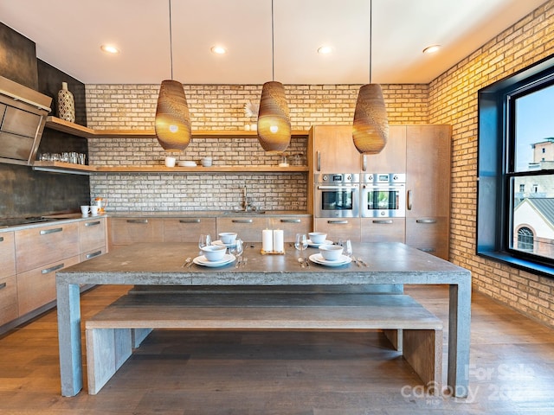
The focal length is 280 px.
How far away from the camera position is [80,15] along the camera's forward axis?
2.67 m

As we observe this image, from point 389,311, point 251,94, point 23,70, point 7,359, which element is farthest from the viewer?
point 251,94

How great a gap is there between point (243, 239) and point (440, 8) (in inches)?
132

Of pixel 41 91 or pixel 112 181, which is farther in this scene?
pixel 112 181

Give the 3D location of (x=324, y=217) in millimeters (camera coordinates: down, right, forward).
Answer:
(139, 658, 3904)

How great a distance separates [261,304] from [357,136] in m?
1.30

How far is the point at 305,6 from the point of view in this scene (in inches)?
101

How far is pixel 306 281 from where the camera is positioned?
1.61 metres

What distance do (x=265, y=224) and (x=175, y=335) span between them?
1880 millimetres

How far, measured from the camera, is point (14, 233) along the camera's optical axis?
2.55 m

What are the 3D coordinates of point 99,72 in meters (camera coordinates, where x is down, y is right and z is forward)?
(-1.89, -2.49, 3.92)

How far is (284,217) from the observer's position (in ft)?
12.9

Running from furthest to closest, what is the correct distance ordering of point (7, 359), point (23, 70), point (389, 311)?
point (23, 70), point (7, 359), point (389, 311)

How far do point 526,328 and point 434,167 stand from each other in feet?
6.91

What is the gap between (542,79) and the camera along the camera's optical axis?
2748 mm

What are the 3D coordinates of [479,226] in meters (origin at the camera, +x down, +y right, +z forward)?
(0.23, 2.42, 3.34)

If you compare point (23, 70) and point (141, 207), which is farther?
point (141, 207)

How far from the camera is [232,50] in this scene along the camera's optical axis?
11.0 ft

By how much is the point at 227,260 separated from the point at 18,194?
298 cm

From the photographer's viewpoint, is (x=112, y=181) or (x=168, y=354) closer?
(x=168, y=354)

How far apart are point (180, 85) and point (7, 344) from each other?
256 centimetres

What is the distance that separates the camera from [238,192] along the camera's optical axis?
453 centimetres

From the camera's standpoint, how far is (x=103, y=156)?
446 cm
